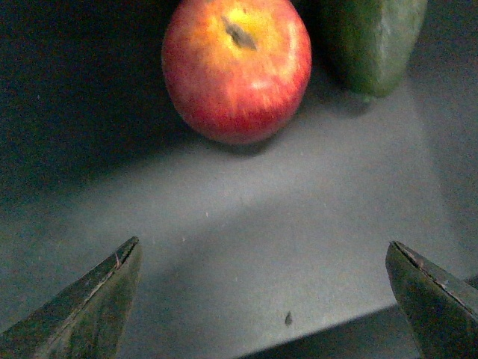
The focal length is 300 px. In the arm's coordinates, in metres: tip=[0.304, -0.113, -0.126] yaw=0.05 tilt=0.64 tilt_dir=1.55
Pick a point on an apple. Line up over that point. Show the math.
Apple: pixel (237, 67)
Going straight down, the gripper lands at: (242, 234)
Offset right in the picture ≈ -0.008 m
Offset up in the picture ≈ 0.073 m
Picture right, in the arm's axes = (cos(yaw), sin(yaw)) = (cos(0.05), sin(0.05)) = (0.999, 0.050)
Picture up, in the arm's axes = (-sin(yaw), cos(yaw)) = (-0.050, 0.999)
Move = offset right · picture right + offset up · picture up = -0.008 · (0.999, 0.050) + 0.073 · (-0.050, 0.999) = (-0.012, 0.073) m
Goal = tip + move = (0.304, -0.113) + (-0.012, 0.073) = (0.292, -0.040) m
Distance to move = √((-0.012)² + 0.073²) = 0.074 m
Lined up before moving (within 0.02 m)? 0.074 ≥ 0.02, so no
